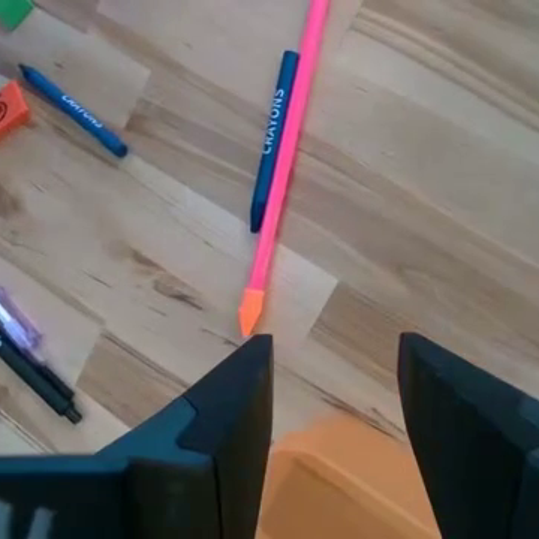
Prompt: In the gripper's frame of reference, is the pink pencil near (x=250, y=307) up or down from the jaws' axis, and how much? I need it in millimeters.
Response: Shift 47 millimeters down.

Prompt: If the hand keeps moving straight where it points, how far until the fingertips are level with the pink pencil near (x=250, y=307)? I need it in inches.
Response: Still 5.0 inches.

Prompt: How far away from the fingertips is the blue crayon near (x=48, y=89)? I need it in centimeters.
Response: My estimate: 25.6 centimeters.

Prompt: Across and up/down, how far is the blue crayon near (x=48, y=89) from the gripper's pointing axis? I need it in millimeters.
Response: It's 151 millimeters to the left and 56 millimeters up.

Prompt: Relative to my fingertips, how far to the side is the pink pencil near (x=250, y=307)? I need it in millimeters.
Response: Something like 32 millimeters to the left.

